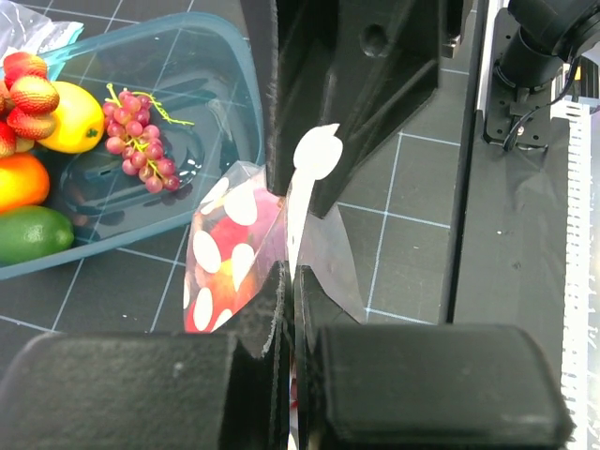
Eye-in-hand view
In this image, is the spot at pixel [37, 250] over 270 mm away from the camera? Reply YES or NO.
YES
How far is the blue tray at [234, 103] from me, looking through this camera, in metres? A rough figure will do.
0.47 m
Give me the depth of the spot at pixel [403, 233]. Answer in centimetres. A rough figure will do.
40 cm
